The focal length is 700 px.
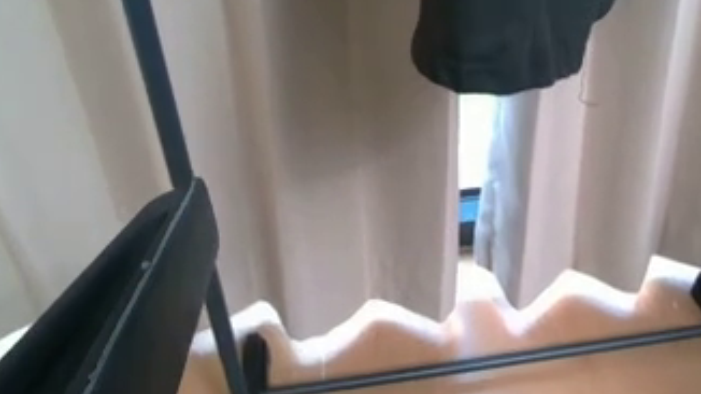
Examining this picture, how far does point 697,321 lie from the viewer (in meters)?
1.094

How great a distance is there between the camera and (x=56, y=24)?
858mm

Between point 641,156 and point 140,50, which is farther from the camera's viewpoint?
point 641,156

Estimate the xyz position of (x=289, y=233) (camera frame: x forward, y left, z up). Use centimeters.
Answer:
(102.1, 8.5, -5.3)

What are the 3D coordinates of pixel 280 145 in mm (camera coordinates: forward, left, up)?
(936, 89, 67)

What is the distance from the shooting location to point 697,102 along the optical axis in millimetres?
978

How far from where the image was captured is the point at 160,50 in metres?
0.648

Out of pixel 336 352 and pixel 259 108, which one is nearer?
pixel 259 108

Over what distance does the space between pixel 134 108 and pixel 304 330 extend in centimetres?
43.0

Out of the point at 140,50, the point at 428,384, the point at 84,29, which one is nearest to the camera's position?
the point at 140,50

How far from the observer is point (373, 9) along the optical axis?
88.9cm

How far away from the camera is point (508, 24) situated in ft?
1.319

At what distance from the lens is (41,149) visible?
3.155 feet

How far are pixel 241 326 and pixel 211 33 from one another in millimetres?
510

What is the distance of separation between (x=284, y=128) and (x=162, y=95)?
273mm

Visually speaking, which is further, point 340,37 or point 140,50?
point 340,37

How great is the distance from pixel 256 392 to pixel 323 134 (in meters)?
0.402

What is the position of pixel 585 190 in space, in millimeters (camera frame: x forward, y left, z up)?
(1065, -368, 11)

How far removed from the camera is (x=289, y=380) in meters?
1.098

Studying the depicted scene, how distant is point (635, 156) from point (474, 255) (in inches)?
14.16

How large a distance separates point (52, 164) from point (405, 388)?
0.585 m

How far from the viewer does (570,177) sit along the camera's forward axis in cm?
103.9

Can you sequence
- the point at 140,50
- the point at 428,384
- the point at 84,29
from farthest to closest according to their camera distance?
the point at 428,384 > the point at 84,29 > the point at 140,50
